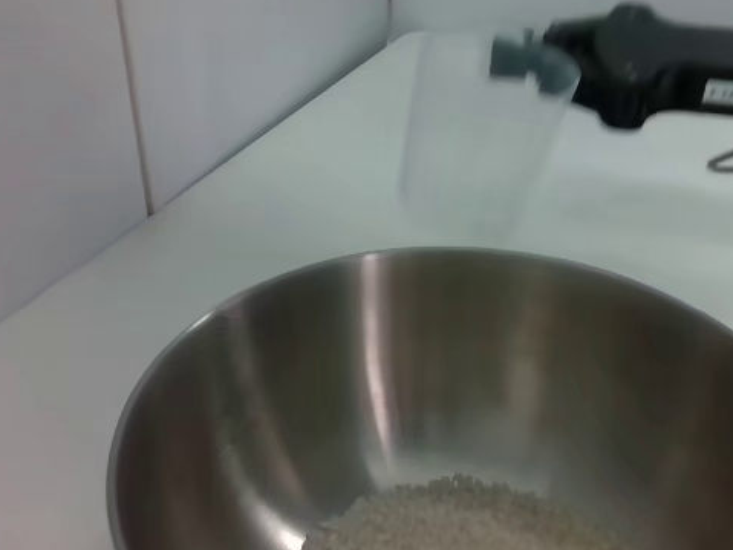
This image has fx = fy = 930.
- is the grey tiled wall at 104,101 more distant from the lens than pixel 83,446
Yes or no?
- yes
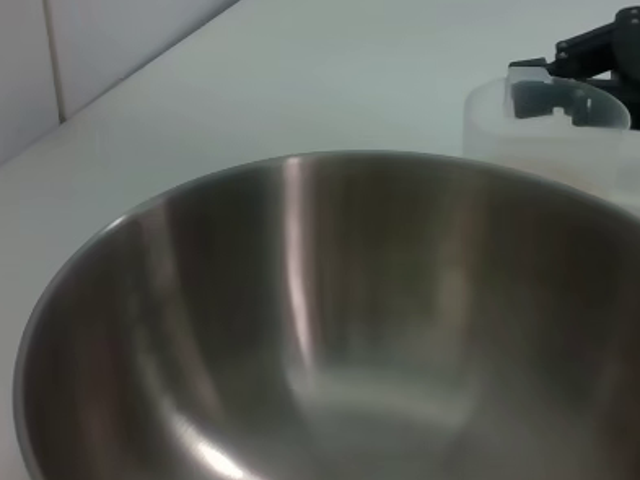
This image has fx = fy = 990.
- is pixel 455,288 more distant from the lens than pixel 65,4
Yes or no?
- no
